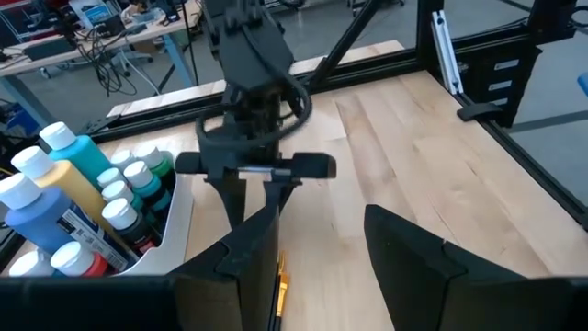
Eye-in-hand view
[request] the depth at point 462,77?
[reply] Around 60.7 cm.
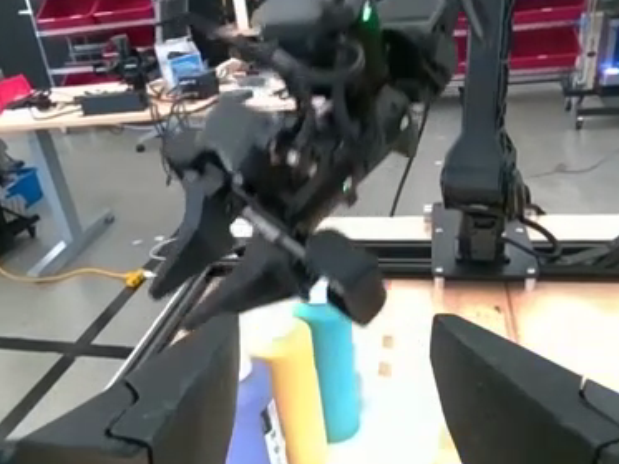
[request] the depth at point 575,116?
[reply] Around 388.7 cm.
